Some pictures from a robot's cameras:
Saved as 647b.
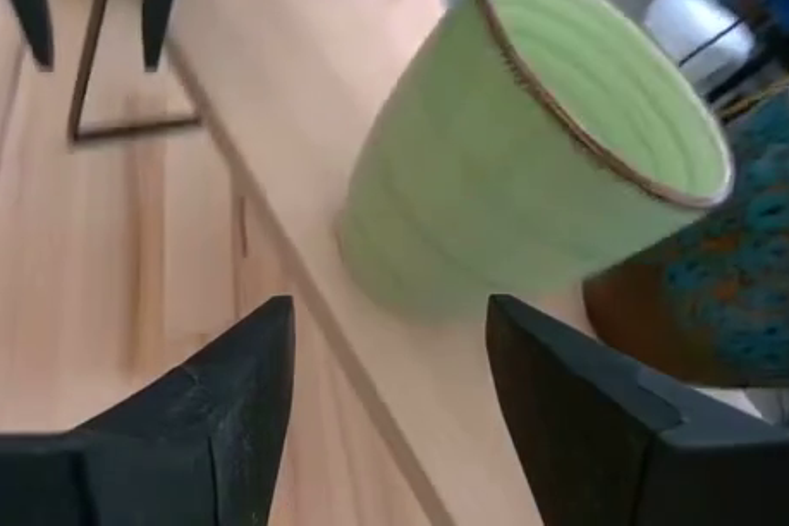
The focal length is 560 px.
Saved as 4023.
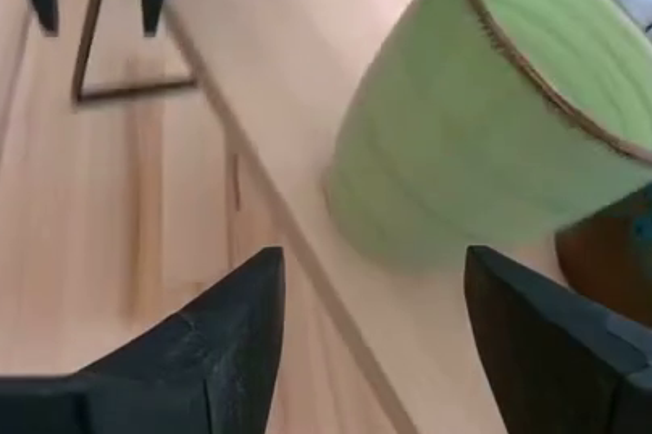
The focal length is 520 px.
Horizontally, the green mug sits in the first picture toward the right.
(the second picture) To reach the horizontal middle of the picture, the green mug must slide left.
